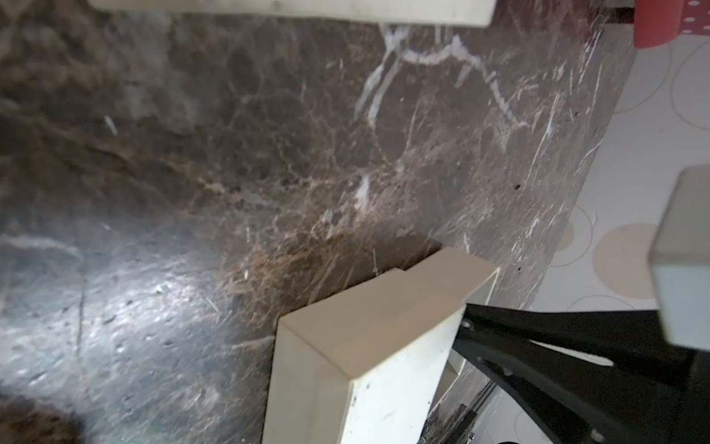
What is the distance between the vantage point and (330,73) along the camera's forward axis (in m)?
0.116

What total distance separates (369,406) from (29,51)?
4.92 inches

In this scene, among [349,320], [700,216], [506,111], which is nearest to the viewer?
[700,216]

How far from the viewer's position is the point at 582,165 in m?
0.522

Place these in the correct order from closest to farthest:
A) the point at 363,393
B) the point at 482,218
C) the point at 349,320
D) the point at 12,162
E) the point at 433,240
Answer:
the point at 12,162 → the point at 363,393 → the point at 349,320 → the point at 433,240 → the point at 482,218

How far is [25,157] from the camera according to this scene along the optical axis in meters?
0.059

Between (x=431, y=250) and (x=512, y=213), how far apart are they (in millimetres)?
146

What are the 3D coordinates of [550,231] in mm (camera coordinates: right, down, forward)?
(235, 15, 522)

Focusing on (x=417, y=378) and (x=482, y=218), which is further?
(x=482, y=218)

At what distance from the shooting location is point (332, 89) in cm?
11.8

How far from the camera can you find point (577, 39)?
310mm

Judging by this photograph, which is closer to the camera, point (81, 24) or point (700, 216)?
point (81, 24)

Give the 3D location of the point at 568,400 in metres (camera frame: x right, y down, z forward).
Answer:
(0.076, 0.062, 0.150)

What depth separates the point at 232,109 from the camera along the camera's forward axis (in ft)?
0.300

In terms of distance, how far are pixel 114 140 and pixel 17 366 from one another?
0.159ft

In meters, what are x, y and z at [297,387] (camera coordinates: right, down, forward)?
(-0.021, 0.055, 0.128)

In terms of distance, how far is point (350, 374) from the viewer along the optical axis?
11.5cm

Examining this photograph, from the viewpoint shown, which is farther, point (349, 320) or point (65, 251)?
point (349, 320)

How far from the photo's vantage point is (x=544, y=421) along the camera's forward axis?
0.176m

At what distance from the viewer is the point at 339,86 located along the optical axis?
4.77 inches

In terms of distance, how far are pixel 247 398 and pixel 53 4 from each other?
0.120 metres

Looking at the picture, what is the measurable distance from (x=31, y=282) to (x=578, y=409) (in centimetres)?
17.3

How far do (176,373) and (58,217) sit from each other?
0.182ft
